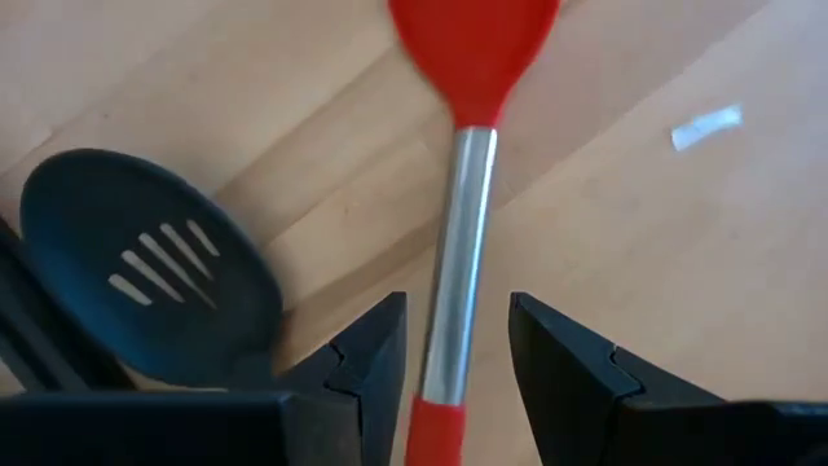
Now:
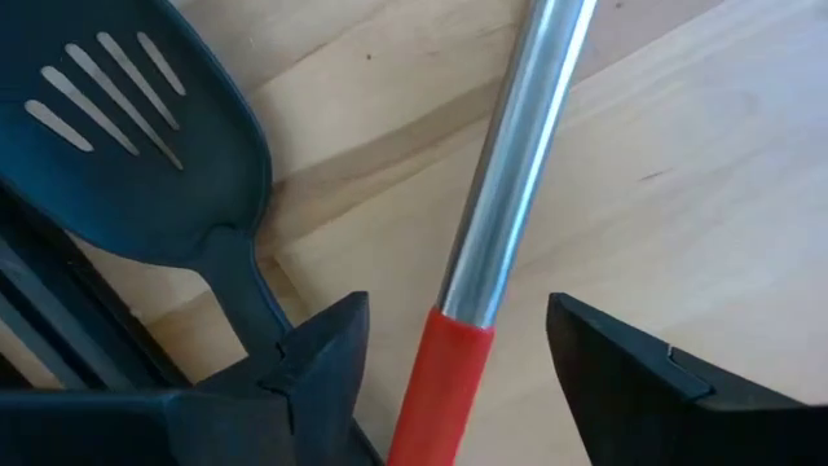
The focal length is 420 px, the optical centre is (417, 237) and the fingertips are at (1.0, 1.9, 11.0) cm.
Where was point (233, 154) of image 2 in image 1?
[253, 293]
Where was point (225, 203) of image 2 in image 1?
[248, 331]
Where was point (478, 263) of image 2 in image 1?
[445, 347]
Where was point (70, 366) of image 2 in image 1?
out of view
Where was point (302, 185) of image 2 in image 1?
[307, 310]
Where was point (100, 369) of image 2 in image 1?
out of view
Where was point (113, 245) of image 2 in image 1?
[160, 373]
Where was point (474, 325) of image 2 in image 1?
[448, 404]
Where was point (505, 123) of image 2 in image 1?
[447, 241]
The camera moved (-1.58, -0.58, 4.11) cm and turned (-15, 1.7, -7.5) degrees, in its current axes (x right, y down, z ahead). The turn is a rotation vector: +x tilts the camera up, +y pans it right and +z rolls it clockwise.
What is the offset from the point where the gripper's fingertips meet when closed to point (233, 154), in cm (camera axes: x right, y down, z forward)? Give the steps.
Same point in image 1: (253, 293)
Lens distortion: small
Without the rotation = (253, 293) rotated by (15, -1.7, 7.5) degrees = (239, 159)
Parallax in x = 239 - 233 = 6 px, too small to triangulate
Depth by eye: about 12.4 cm
Right of the camera = (x - centre x) * depth / focal length = (233 - 417) * 12.4 / 420 = -5.4 cm
Down from the camera = (y - centre y) * depth / focal length = (154 - 237) * 12.4 / 420 = -2.5 cm
Offset = (right, down, depth) - fingertips = (-5.4, -2.5, 12.4) - (1.0, 1.9, 11.0) = (-6.4, -4.4, 1.4) cm
Is that point where the fingertips would close? no
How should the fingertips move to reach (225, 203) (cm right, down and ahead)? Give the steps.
Same point in image 1: (248, 331)
Lens distortion: small
Without the rotation = (248, 331) rotated by (15, -1.7, 7.5) degrees = (233, 197)
Parallax in x = 233 - 225 = 8 px, too small to triangulate
Depth by eye: about 12.8 cm
Right of the camera = (x - centre x) * depth / focal length = (225 - 417) * 12.8 / 420 = -5.9 cm
Down from the camera = (y - centre y) * depth / focal length = (203 - 237) * 12.8 / 420 = -1.0 cm
Offset = (right, down, depth) - fingertips = (-5.9, -1.0, 12.8) - (1.0, 1.9, 11.0) = (-6.9, -2.9, 1.8) cm
Is that point where the fingertips would close? no
